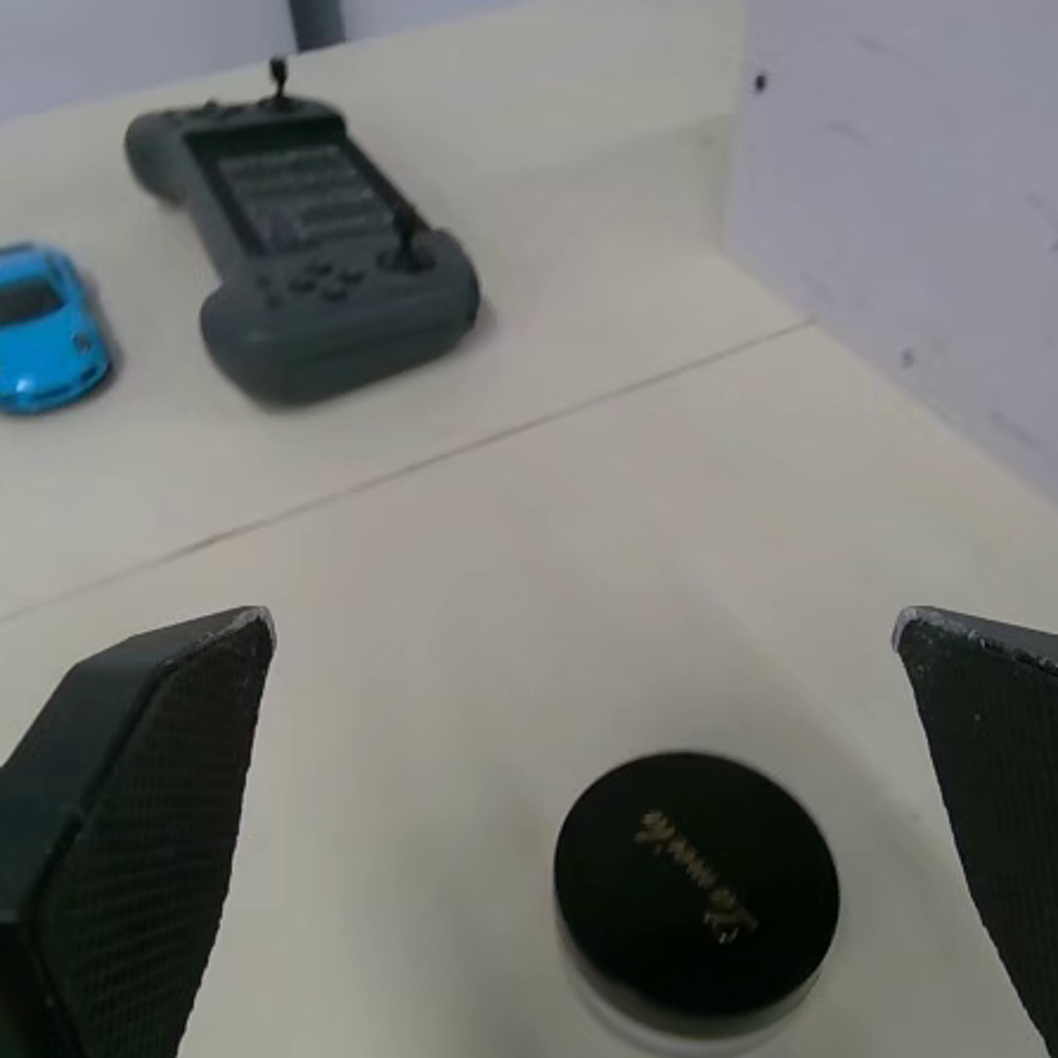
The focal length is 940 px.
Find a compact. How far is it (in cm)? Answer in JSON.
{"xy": [694, 874], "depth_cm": 16.7}
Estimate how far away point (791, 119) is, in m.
0.300
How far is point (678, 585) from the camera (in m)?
0.249
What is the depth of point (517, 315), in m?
0.350
